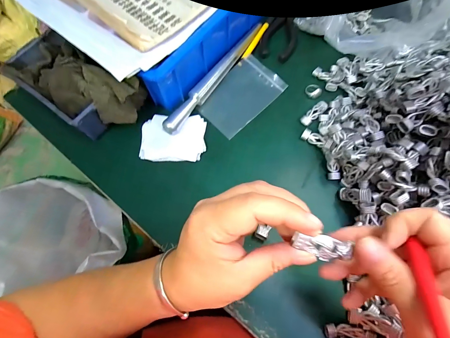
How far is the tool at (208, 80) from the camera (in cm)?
35.2
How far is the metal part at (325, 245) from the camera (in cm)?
16.8
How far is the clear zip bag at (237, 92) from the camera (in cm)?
35.0
